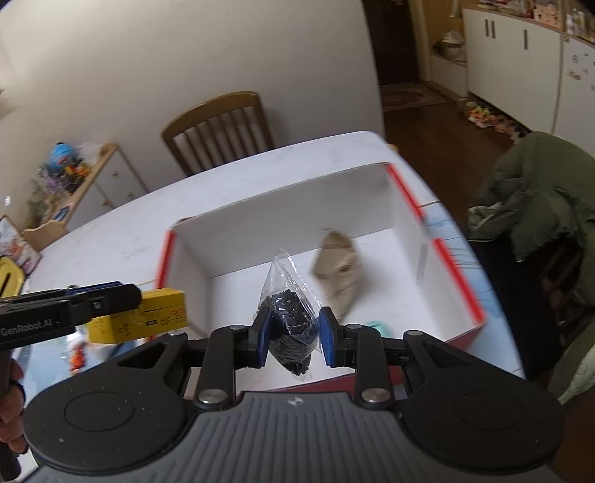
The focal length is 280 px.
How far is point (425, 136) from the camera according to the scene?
5.831 feet

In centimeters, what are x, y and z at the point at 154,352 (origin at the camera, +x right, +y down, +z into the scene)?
(-4.5, 3.3, 7.7)

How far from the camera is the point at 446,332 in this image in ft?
0.763

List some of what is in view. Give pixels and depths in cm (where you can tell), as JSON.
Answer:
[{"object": "red box", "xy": [283, 208], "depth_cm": 32.4}, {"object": "green coat", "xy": [539, 193]}]

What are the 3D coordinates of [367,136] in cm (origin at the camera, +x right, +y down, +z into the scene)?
(15.3, -23.6, 54.0)

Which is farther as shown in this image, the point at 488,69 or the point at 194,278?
the point at 488,69

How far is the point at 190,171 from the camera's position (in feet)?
3.817

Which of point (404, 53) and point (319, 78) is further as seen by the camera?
point (404, 53)

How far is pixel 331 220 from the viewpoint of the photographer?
0.345m

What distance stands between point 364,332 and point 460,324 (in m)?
0.156

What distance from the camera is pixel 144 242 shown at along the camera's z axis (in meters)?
0.511

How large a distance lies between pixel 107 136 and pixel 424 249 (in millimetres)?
1420

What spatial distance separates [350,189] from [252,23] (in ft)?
3.335

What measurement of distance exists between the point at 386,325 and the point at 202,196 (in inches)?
17.37

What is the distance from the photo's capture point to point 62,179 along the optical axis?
2.949ft

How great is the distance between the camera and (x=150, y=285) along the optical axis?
42.5 centimetres

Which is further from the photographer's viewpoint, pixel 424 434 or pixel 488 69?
pixel 488 69

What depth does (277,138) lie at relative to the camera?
1.251 metres
